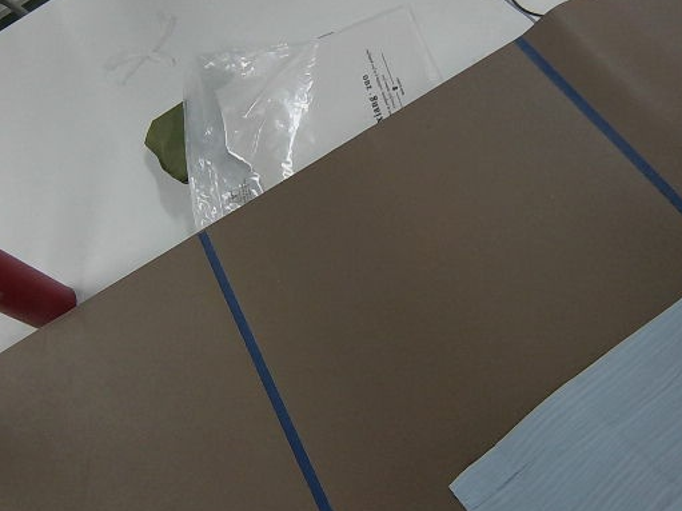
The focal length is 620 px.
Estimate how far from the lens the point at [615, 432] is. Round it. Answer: Approx. 0.49 m.
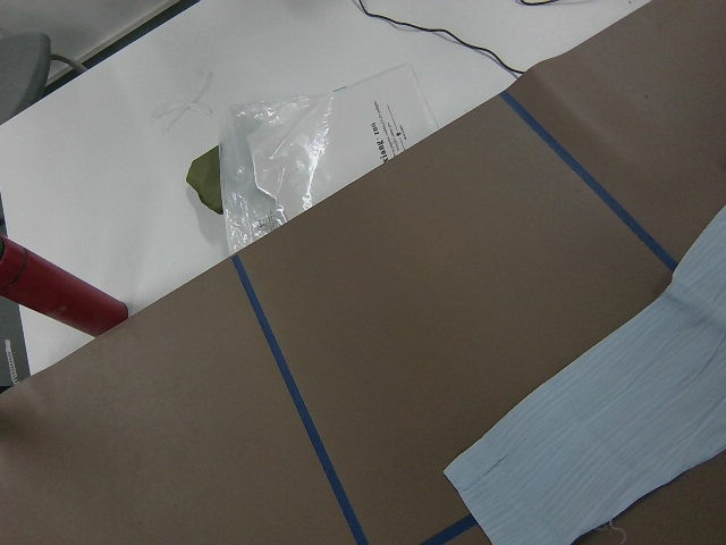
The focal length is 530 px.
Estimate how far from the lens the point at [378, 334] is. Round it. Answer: Approx. 0.58 m.
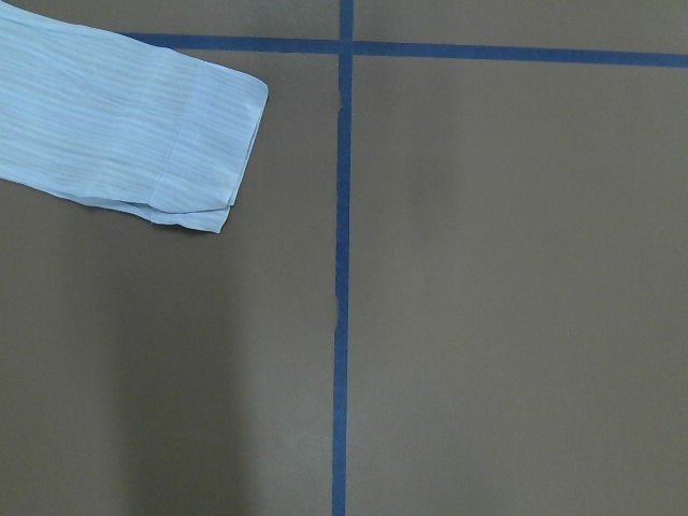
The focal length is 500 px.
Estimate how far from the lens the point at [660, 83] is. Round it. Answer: Approx. 0.37 m.
